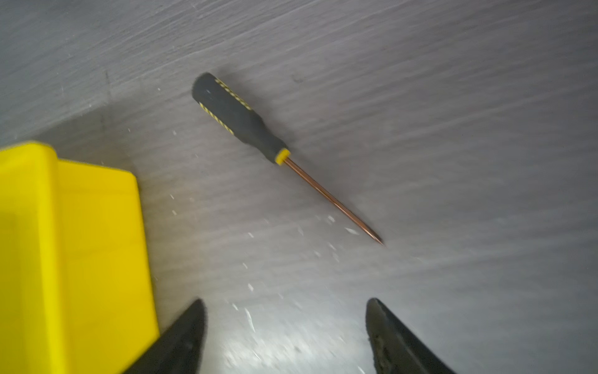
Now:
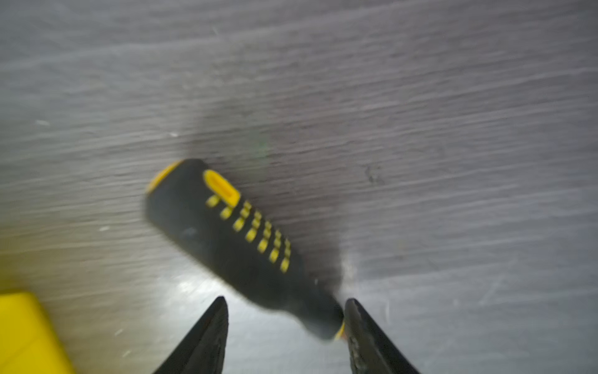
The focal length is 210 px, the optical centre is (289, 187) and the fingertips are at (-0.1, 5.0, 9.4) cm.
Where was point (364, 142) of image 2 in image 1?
[288, 65]
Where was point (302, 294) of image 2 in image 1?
[264, 139]
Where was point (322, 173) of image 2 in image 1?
[272, 83]
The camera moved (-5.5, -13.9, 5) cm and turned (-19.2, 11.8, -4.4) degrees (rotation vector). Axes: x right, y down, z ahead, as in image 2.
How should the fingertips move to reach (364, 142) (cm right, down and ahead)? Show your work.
Same point in image 1: (288, 65)
Lens distortion: small
Without the rotation = (288, 65) rotated by (19.2, -11.8, 4.4) degrees = (252, -64)
Shift in y = -64 - 142 = -206 px
Pixels from centre = -64 - 187 = -251 px
Depth = (focal length · move down - pixels from centre · move ahead) / shift = (210 · (-13.9) - (-251) · 5) / (-206) = (-2919 - (-1255)) / (-206) = -1664 / (-206) = 8.1 cm
Right of the camera = (x - centre x) · depth / focal length = (364 - 289) · 8.1 / 210 = 2.9 cm
Down from the camera = (y - centre y) · depth / focal length = (142 - 187) · 8.1 / 210 = -1.7 cm
Offset = (right, down, depth) - fingertips = (2.9, -1.7, 8.1) - (-0.1, 5.0, 9.4) = (3.0, -6.7, -1.3) cm
Between the fingers? no
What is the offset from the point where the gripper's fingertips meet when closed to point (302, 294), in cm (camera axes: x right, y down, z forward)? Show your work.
Same point in image 1: (264, 139)
Lens distortion: small
Without the rotation = (264, 139) rotated by (19.2, -11.8, 4.4) degrees = (218, 46)
Shift in y = 46 - 294 = -248 px
Pixels from centre = 46 - 187 = -141 px
Depth = (focal length · move down - pixels from centre · move ahead) / shift = (210 · (-13.9) - (-141) · 5) / (-248) = (-2919 - (-705)) / (-248) = -2214 / (-248) = 8.9 cm
Right of the camera ≈ 0.6 cm
Down from the camera ≈ 4.3 cm
Offset = (right, down, depth) - fingertips = (0.6, 4.3, 8.9) - (-0.1, 5.0, 9.4) = (0.7, -0.7, -0.5) cm
Between the fingers? yes
